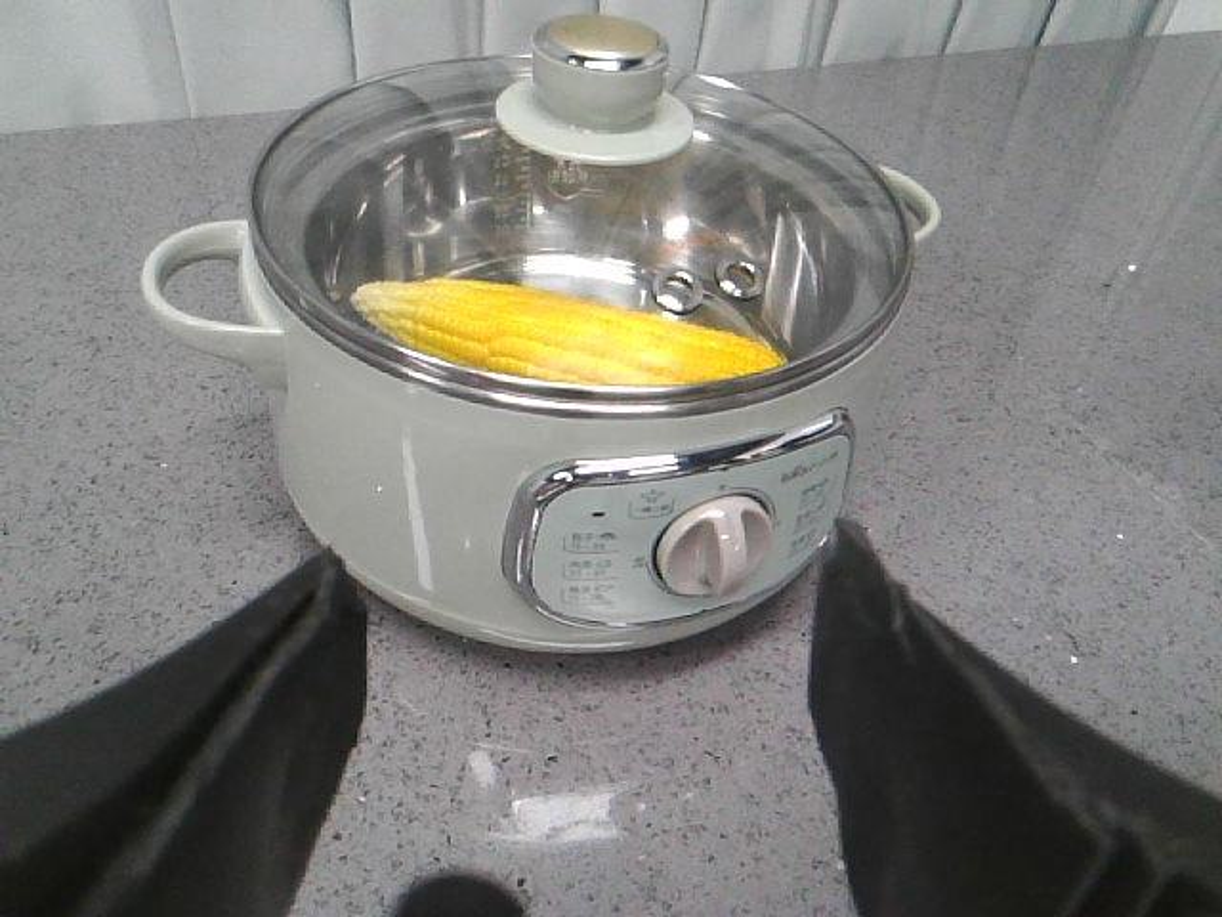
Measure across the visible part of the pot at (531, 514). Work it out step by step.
Physical size: about 23.7 cm
Edge pixels: (256, 165), (842, 501)
Size in the image = sqrt((842 - 256)^2 + (501 - 165)^2) = 675 px
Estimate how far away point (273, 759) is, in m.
0.087
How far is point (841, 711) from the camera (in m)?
0.105
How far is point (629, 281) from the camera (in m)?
0.442
